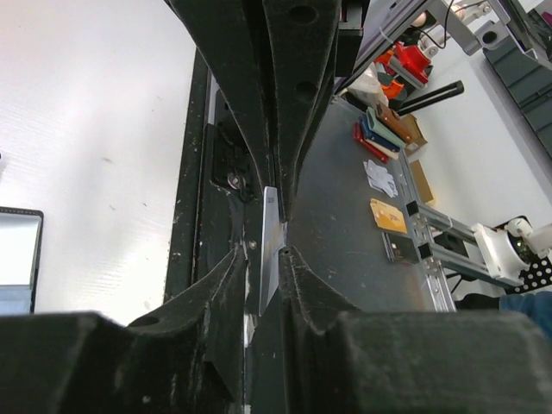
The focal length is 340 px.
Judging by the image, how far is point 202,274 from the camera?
0.397 meters

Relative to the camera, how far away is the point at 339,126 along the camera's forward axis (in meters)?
0.778

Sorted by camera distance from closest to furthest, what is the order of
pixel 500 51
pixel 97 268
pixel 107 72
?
1. pixel 97 268
2. pixel 107 72
3. pixel 500 51

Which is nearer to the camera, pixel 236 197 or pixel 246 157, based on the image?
pixel 236 197

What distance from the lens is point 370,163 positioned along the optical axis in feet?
2.523

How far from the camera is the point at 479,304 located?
918 millimetres

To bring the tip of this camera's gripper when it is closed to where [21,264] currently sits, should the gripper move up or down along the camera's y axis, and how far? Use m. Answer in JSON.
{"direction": "down", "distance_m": 0.027}

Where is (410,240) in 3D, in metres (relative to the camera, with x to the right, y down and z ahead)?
(0.283, 0.062, 0.717)

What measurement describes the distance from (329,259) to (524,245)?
608 mm

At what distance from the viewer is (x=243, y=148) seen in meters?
0.524

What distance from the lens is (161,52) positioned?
0.531 m

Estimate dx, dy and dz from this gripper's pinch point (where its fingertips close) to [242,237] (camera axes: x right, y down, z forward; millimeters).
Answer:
(-41, 17, 307)

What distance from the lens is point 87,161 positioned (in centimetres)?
37.3

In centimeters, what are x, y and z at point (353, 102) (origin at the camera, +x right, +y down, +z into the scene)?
(19.3, -28.1, 86.9)

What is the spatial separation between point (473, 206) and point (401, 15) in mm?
1744

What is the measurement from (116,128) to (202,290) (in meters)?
0.391

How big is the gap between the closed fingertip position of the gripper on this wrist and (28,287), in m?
0.247

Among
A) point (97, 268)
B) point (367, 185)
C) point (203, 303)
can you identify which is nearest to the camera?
point (203, 303)

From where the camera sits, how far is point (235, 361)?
10.1 centimetres

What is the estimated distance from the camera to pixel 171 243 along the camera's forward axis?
39.0 cm

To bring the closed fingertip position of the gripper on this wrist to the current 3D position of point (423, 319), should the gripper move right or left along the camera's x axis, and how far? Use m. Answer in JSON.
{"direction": "right", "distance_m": 0.020}

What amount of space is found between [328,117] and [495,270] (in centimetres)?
56.2

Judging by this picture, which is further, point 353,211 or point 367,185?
point 367,185

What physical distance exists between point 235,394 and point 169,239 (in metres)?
0.311

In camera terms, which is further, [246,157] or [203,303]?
[246,157]

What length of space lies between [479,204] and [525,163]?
0.324m

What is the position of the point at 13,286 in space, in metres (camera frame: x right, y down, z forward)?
(-0.218, 0.062, 0.275)
